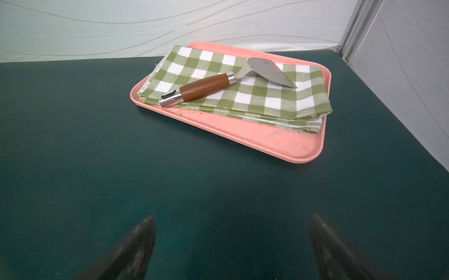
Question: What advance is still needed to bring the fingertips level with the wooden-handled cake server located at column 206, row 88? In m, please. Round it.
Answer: 0.20 m

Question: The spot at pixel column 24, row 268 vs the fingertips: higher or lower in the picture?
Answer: Lower

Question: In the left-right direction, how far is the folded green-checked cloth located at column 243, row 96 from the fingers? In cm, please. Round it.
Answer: Right 2 cm

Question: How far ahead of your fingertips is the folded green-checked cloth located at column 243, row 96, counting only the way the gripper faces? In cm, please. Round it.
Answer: 21 cm

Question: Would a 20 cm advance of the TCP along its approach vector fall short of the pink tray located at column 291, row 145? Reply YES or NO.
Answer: NO

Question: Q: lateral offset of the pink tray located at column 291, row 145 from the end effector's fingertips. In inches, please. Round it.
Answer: Right 3 in

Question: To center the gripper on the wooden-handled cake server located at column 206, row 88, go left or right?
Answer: Left

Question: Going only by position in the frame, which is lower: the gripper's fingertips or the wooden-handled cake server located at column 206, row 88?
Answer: The gripper's fingertips

